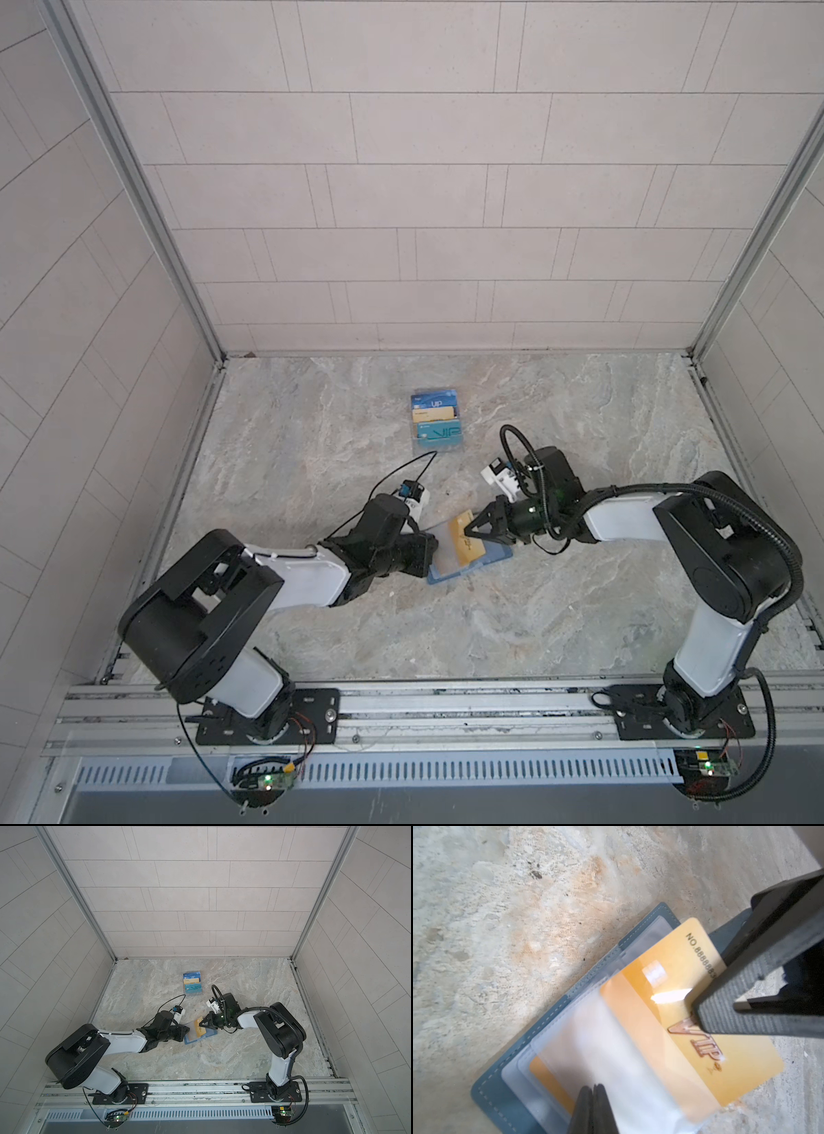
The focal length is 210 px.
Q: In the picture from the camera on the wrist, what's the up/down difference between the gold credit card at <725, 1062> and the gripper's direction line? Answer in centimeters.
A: Offset is 1.0 centimeters up.
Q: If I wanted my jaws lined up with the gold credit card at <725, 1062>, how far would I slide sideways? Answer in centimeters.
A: Best guess: 6.4 centimeters to the right.
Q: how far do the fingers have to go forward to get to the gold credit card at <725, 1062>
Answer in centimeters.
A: Still 0.9 centimeters.
